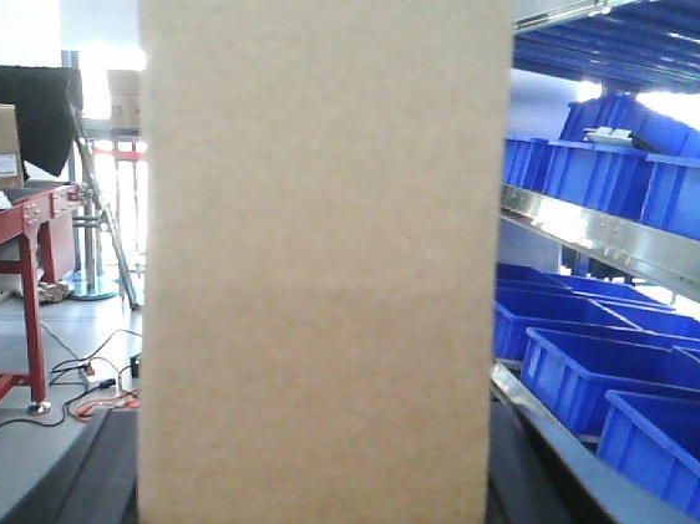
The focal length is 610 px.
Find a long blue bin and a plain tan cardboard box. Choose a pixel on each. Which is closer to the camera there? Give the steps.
Long blue bin: pixel (652, 432), depth ≈ 109.1 cm
Plain tan cardboard box: pixel (324, 133), depth ≈ 7.5 cm
Compare the depths: 7.5 < 109.1
Answer: plain tan cardboard box
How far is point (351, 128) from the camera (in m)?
0.075
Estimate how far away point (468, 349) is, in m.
0.078
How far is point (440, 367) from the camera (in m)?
0.078
